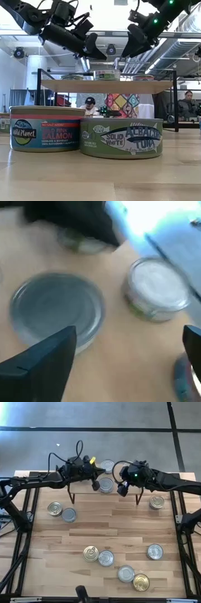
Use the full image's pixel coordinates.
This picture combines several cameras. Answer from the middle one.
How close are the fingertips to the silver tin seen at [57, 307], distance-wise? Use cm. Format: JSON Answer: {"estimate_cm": 9.2}
